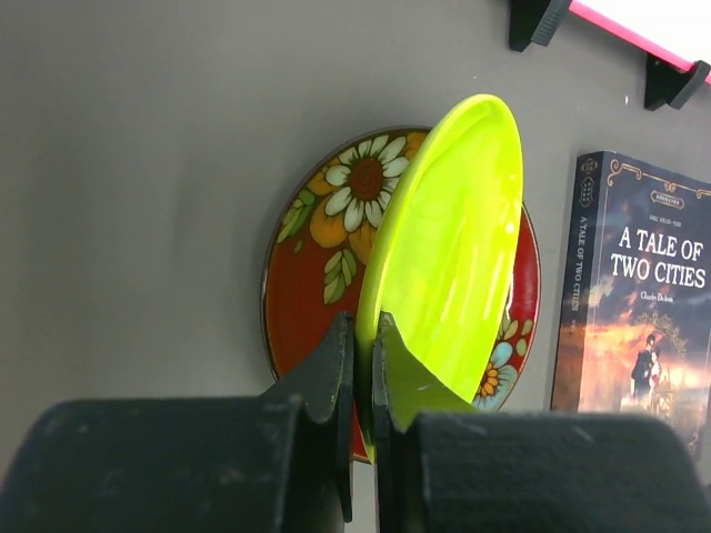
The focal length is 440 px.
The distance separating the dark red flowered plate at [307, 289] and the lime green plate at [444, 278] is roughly 6.1 cm.
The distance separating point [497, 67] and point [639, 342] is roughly 20.4 cm.
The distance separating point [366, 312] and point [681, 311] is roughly 30.2 cm.
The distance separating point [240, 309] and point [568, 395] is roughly 21.1 cm.
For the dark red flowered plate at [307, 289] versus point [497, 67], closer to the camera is the dark red flowered plate at [307, 289].
